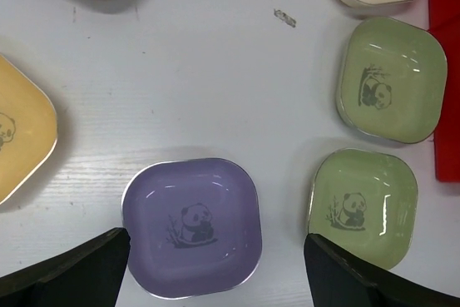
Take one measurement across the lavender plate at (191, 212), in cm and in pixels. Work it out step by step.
Physical span ≈ 14.5 cm
Edges: (184, 162), (200, 295)
Apparent span = √((200 - 184)² + (295 - 162)²) = 134 px
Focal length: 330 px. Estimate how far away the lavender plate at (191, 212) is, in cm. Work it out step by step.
Distance from the camera = focal length × physical span / apparent span = 330 × 14.5 / 134 = 35.7 cm
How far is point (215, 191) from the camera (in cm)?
37.5
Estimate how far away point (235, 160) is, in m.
0.39
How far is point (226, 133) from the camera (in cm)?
38.1
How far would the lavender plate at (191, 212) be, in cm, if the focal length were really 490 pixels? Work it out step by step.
Distance from the camera = focal length × physical span / apparent span = 490 × 14.5 / 134 = 53.0 cm
